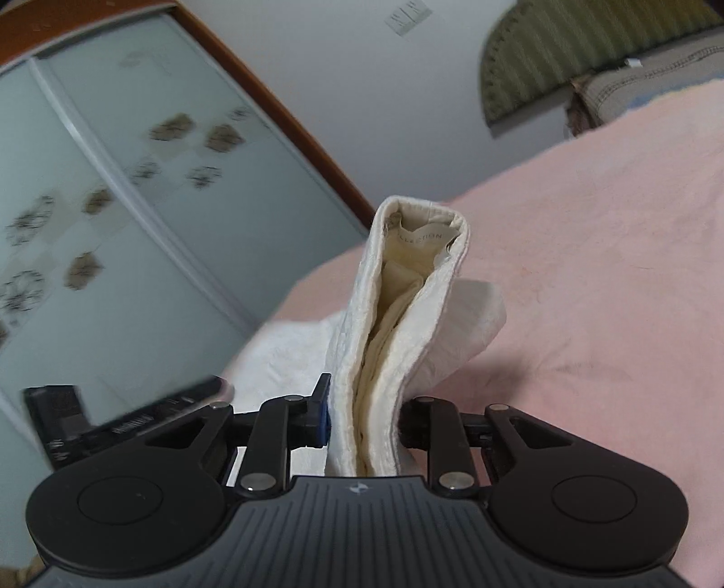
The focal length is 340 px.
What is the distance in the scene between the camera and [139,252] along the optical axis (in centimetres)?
93.1

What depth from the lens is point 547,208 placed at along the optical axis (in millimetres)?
316

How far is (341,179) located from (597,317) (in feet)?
4.971

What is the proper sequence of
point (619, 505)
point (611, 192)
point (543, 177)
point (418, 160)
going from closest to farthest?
point (619, 505) < point (611, 192) < point (543, 177) < point (418, 160)

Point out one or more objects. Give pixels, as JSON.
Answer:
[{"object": "white pants", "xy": [398, 325]}, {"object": "cloth label", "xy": [418, 238]}]

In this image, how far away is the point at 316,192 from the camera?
4.977 feet

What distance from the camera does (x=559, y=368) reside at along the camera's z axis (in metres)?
0.182

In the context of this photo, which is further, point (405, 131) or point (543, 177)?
point (405, 131)

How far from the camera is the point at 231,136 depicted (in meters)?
1.271

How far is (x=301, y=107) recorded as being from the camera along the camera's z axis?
138.5 centimetres

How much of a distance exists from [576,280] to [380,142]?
1.334m

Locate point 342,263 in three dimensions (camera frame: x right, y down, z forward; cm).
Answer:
(-3.9, -8.7, 69.2)

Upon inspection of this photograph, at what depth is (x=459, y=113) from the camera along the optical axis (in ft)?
3.597

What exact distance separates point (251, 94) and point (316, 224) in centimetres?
77.2

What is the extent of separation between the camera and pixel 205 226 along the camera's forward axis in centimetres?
111.9

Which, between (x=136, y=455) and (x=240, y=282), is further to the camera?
(x=240, y=282)

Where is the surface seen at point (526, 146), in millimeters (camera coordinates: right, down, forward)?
(614, -595, 1046)

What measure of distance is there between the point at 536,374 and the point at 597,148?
338mm
